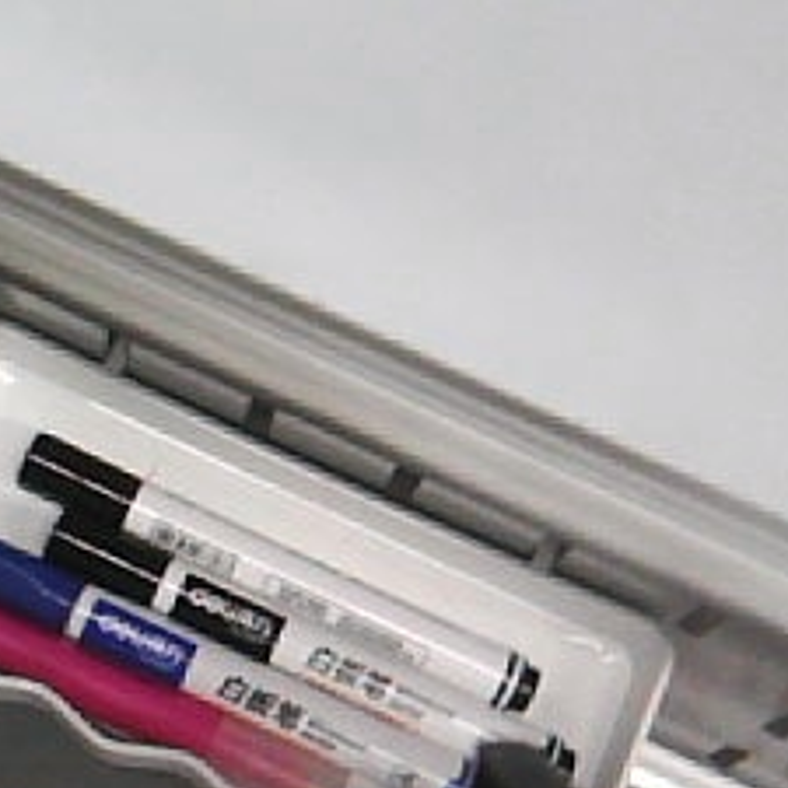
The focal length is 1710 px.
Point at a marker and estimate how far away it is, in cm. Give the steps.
Location: (99, 492)
Edge pixels: (23, 458), (531, 695)
Size in pixels = √((531 - 23)² + (695 - 458)²) = 561 px
Real size ≈ 14.3 cm
Distance from the camera = focal length × real size / size in pixels = 1710 × 14.3 / 561 = 43.6 cm
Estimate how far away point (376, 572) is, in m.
0.44
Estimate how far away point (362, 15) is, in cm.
27.2
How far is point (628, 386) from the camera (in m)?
0.28
